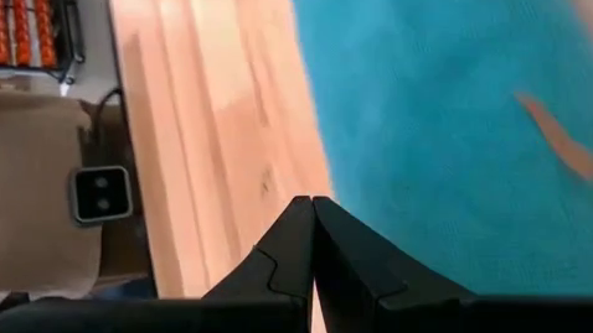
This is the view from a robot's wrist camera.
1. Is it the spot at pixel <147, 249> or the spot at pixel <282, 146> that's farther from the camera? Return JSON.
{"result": "spot at pixel <147, 249>"}
